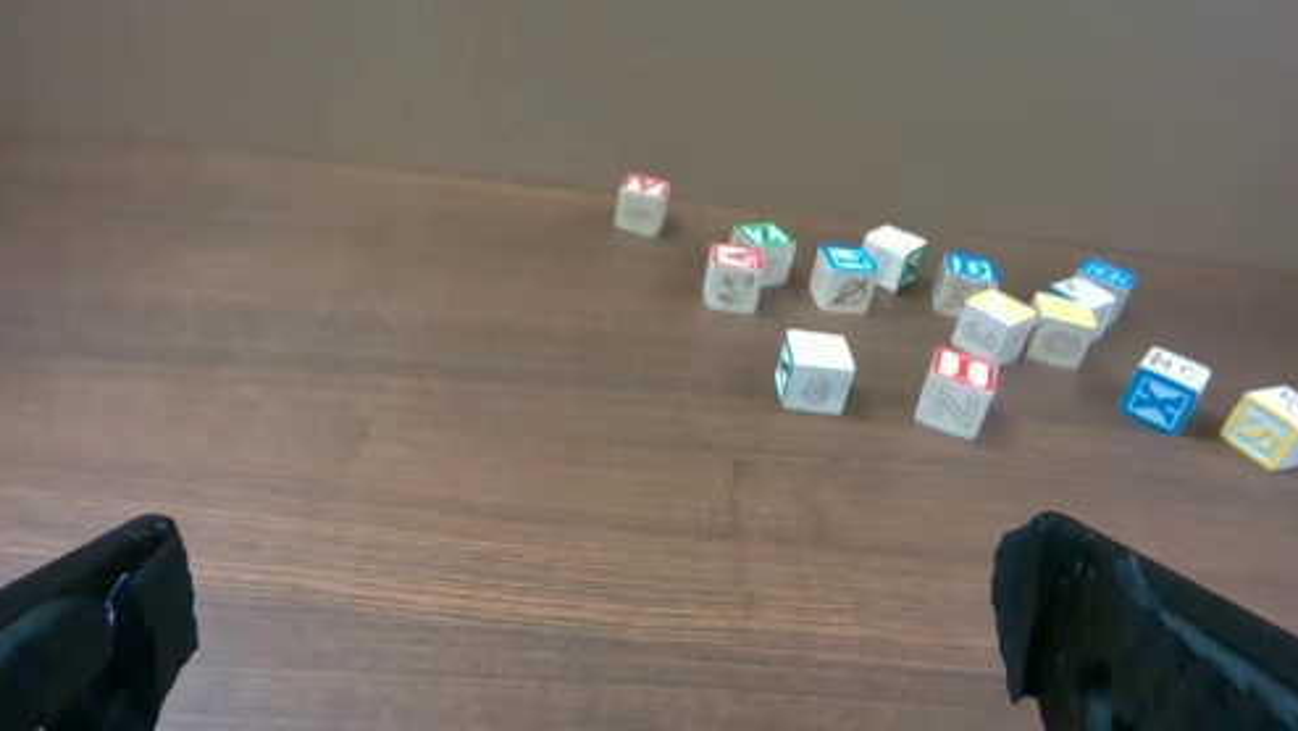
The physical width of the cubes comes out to 0.04 m.
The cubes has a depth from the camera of 0.41 m.
